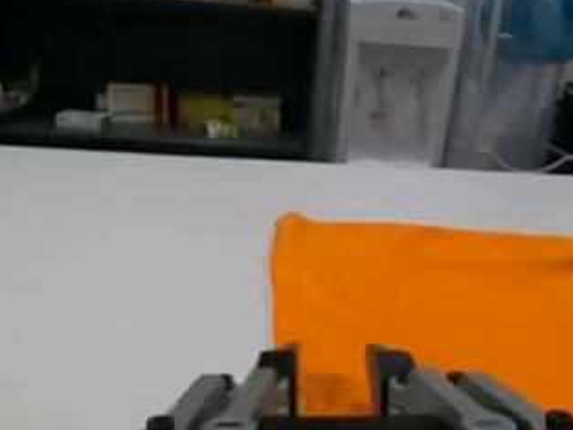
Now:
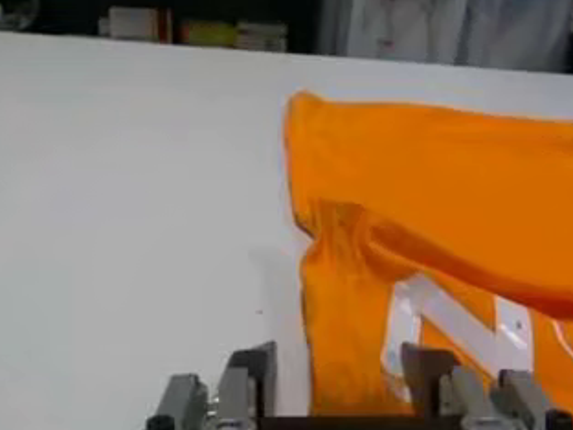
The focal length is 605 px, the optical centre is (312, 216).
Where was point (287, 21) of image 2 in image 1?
[281, 93]
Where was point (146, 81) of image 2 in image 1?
[137, 200]
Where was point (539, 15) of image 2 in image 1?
[526, 85]
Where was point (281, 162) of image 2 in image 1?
[268, 297]
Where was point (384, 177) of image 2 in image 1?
[370, 313]
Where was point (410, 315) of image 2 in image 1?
out of view
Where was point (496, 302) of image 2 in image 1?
out of view
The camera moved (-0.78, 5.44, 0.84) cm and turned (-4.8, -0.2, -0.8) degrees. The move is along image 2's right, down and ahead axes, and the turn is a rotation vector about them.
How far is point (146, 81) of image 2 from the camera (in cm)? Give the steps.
Match in image 1: (137, 200)
Lens distortion: small
Corrected for the turn = (137, 200) rotated by (4.8, 0.2, 0.8) degrees = (139, 147)
Shift in y = 147 - 81 = 66 px
Pixels from centre = 147 - 216 = -69 px
Depth = (focal length × move down - pixels from centre × move ahead) / shift = (605 × 5.44 - (-69) × 0.84) / 66 = (3291.2 - (-57.96)) / 66 = 3349.16 / 66 = 50.7 cm
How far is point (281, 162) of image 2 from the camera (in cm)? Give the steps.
Match in image 1: (268, 297)
Lens distortion: small
Corrected for the turn = (268, 297) rotated by (4.8, 0.2, 0.8) degrees = (270, 245)
Shift in y = 245 - 162 = 83 px
Pixels from centre = 245 - 216 = 29 px
Depth = (focal length × move down - pixels from centre × move ahead) / shift = (605 × 5.44 - 29 × 0.84) / 83 = (3291.2 - 24.36) / 83 = 3266.84 / 83 = 39.4 cm
